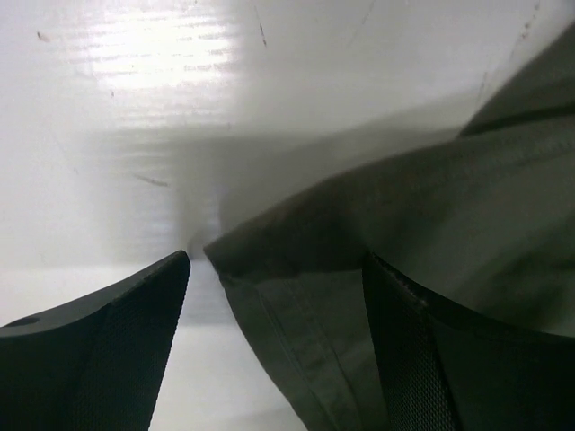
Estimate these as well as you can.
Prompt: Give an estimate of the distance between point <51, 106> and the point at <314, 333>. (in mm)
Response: 144 mm

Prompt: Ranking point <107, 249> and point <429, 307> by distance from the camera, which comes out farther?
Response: point <107, 249>

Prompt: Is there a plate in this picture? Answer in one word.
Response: No

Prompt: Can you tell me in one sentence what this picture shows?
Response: A piece of dark greyish fabric lies on a scuffed white surface, with two black gripper fingers reaching in from the bottom.

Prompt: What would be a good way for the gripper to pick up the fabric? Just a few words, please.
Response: Pinch a raised fold or edge

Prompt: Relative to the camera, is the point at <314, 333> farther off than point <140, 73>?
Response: yes

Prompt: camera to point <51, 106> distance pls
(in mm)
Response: 127 mm

